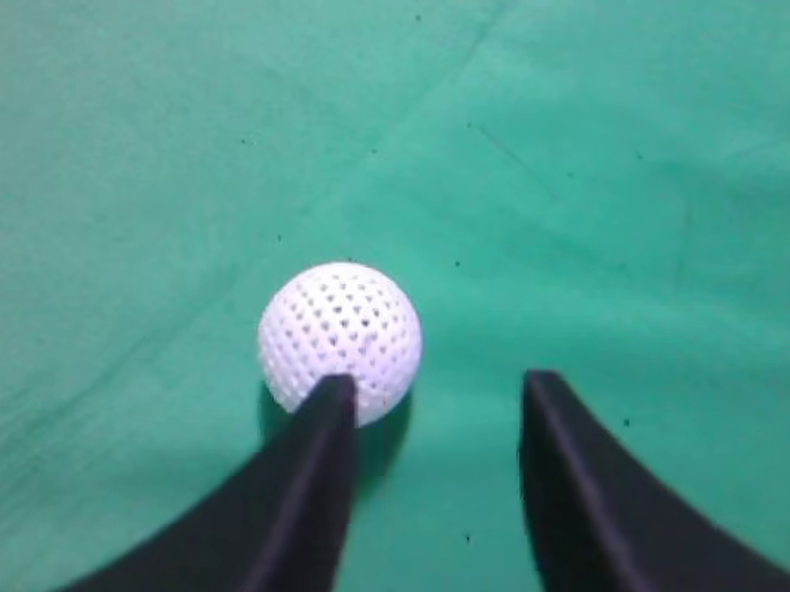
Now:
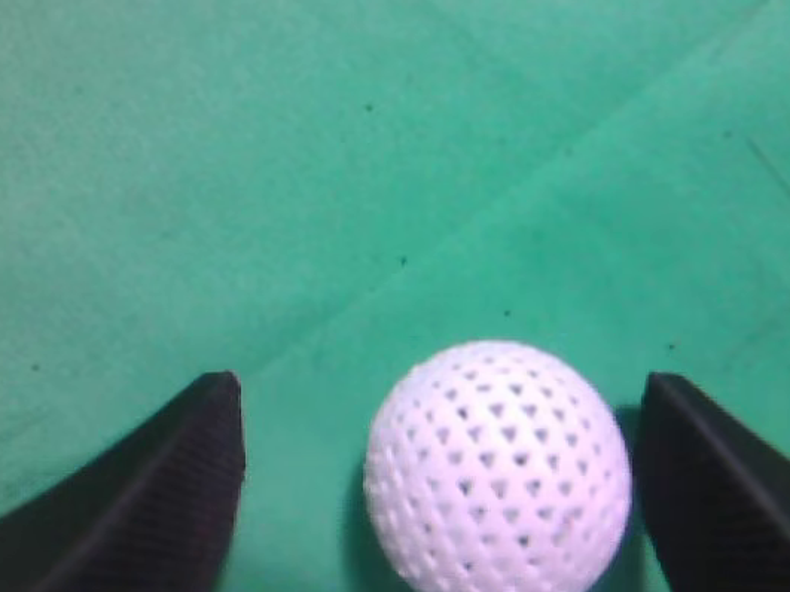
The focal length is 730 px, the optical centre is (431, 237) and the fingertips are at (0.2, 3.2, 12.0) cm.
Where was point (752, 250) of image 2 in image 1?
[496, 195]
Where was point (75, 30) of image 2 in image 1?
[50, 119]
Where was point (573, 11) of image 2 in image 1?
[363, 66]
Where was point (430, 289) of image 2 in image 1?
[298, 251]
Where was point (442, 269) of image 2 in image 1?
[304, 238]
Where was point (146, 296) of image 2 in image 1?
[111, 281]
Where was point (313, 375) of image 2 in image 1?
[228, 317]
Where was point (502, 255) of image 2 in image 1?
[341, 222]
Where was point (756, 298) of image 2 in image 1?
[505, 224]
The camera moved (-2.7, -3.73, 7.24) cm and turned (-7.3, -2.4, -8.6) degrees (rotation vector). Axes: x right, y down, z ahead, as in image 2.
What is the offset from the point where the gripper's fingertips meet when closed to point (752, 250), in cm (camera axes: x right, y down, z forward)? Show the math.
In image 1: (496, 195)
Lens distortion: small
Without the rotation = (496, 195) rotated by (7.3, 2.4, 8.6) degrees = (541, 113)
Disparity in x = 541 − 752 = -211 px
Pixels from centre = 541 − 431 = 110 px
Depth = (focal length × move right − pixels from centre × move ahead) / disparity = (730 × (-2.7) − 110 × 7.24) / (-211) = (-1971 − 796.4) / (-211) = -2767.4 / (-211) = 13.1 cm
Right of the camera = (x − centre x) × depth / focal length = (752 − 431) × 13.1 / 730 = 5.8 cm
Down from the camera = (y − centre y) × depth / focal length = (250 − 237) × 13.1 / 730 = 0.2 cm
Offset = (right, down, depth) − fingertips = (5.8, 0.2, 13.1) − (0.2, 3.2, 12.0) = (5.6, -3.0, 1.1) cm
Would the fingertips close on that exact spot? no
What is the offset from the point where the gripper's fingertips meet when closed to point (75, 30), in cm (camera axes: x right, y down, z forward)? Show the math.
In image 1: (50, 119)
Lens distortion: small
Without the rotation = (50, 119) rotated by (7.3, 2.4, 8.6) degrees = (105, -30)
Disparity in y = -30 − 30 = -60 px
Pixels from centre = -30 − 237 = -267 px
Depth = (focal length × move down − pixels from centre × move ahead) / disparity = (730 × (-3.73) − (-267) × 7.24) / (-60) = (-2722.9 − (-1933.08)) / (-60) = -789.82 / (-60) = 13.2 cm
Right of the camera = (x − centre x) × depth / focal length = (75 − 431) × 13.2 / 730 = -6.4 cm
Down from the camera = (y − centre y) × depth / focal length = (30 − 237) × 13.2 / 730 = -3.7 cm
Offset = (right, down, depth) − fingertips = (-6.4, -3.7, 13.2) − (0.2, 3.2, 12.0) = (-6.6, -6.9, 1.2) cm
Would the fingertips close on that exact spot? no
